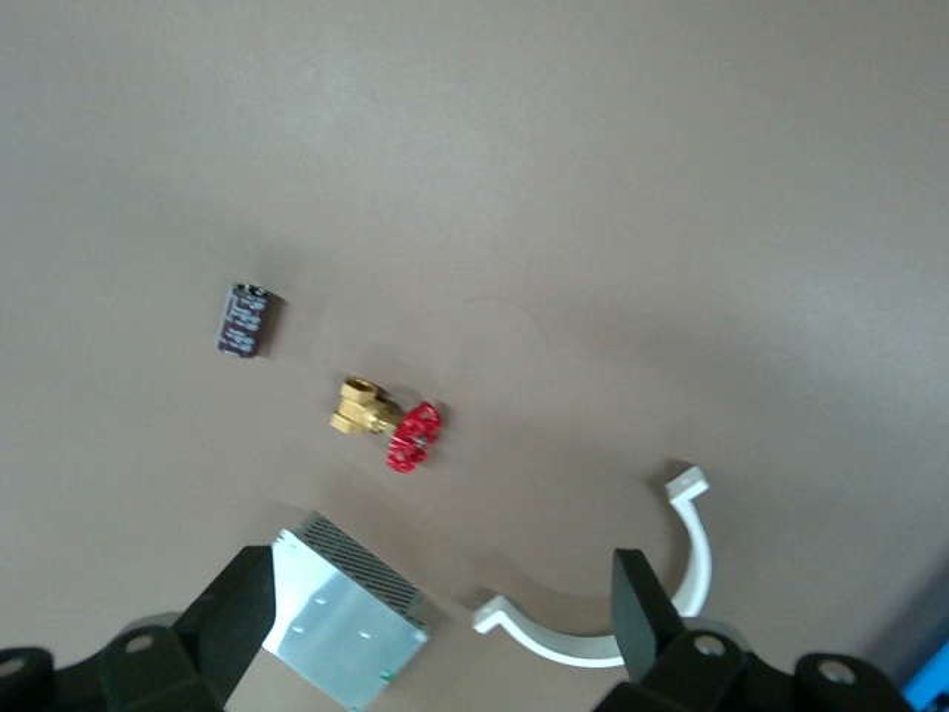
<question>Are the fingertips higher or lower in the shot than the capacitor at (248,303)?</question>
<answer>lower</answer>
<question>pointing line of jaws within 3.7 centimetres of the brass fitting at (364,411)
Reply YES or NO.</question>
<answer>NO</answer>
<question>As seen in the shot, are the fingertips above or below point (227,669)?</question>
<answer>above</answer>
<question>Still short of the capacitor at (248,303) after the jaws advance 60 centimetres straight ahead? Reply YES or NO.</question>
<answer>NO</answer>
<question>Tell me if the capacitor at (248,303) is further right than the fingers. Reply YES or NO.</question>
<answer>NO</answer>
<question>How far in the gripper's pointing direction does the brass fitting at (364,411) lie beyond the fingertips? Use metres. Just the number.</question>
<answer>0.237</answer>
